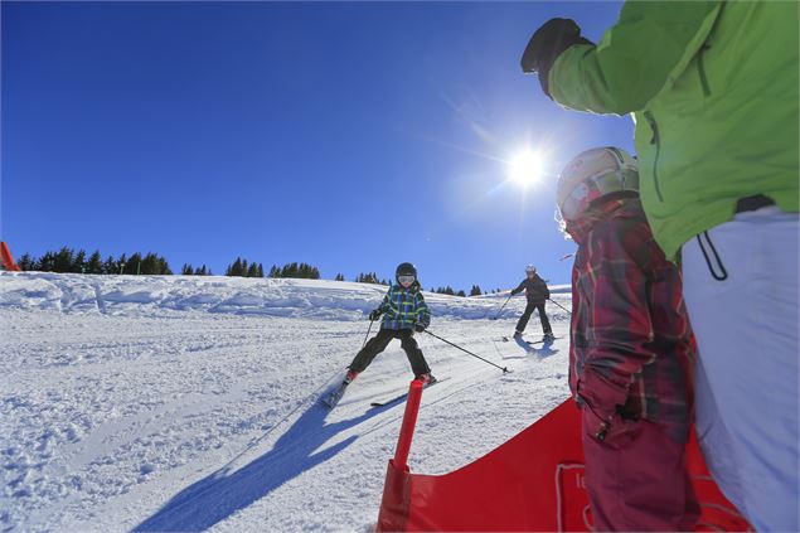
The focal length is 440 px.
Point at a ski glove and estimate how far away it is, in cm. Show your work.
Position in the image: (549, 48)
Endpoints: (529, 73), (571, 19)
Apparent span = √((571 - 529)² + (73 - 19)²) = 68 px
Physical span ≈ 18.2 cm
Distance from the camera = focal length · physical span / apparent span = 440 · 18.2 / 68 = 117.8 cm
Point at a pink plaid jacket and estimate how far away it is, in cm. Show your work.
Position in the image: (628, 324)
Endpoints: (610, 200), (643, 417)
Apparent span = √((643 - 610)² + (417 - 200)²) = 219 px
Physical span ≈ 57.3 cm
Distance from the camera = focal length · physical span / apparent span = 440 · 57.3 / 219 = 115.1 cm
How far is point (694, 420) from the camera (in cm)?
110.4
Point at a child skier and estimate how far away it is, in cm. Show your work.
Position in the image: (396, 326)
Endpoints: (331, 406), (416, 269)
Apparent span = √((416 - 331)² + (406 - 269)²) = 161 px
Physical span ≈ 126.9 cm
Distance from the camera = focal length · physical span / apparent span = 440 · 126.9 / 161 = 346.8 cm
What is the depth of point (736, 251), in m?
0.912
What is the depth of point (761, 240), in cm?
88.3
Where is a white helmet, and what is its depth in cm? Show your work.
Position in the image: (595, 179)
Endpoints: (557, 202), (633, 158)
Apparent span = √((633 - 557)² + (202 - 158)²) = 88 px
Physical span ≈ 27.5 cm
Distance from the camera = focal length · physical span / apparent span = 440 · 27.5 / 88 = 137.5 cm
